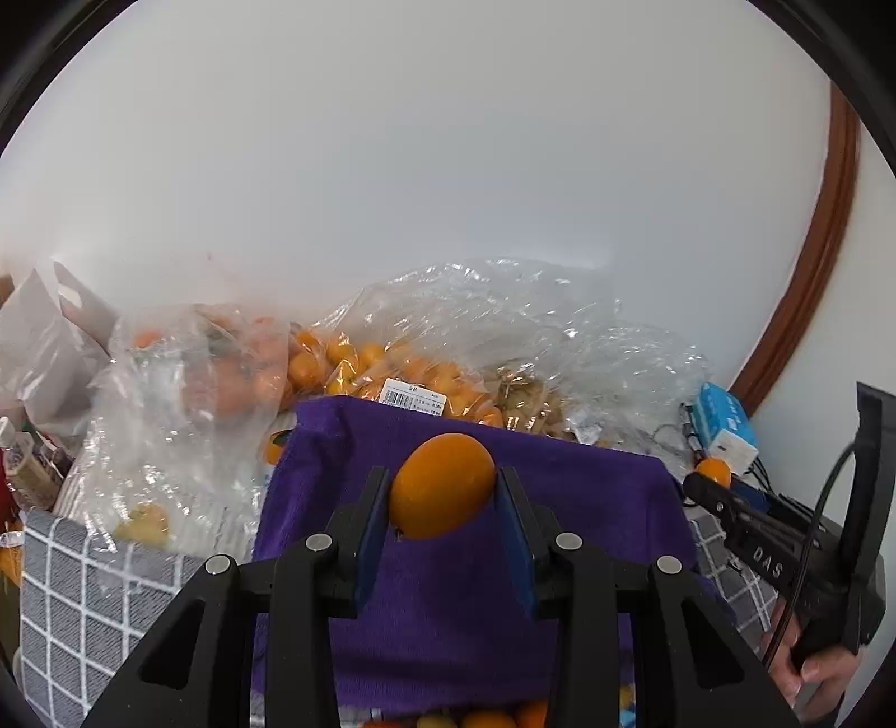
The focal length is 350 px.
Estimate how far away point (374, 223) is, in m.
0.307
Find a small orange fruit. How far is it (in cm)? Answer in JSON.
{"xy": [446, 479], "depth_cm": 10.6}
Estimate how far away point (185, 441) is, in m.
0.200
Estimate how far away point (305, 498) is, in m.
0.200
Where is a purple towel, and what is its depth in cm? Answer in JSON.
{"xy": [443, 633], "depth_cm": 17.9}
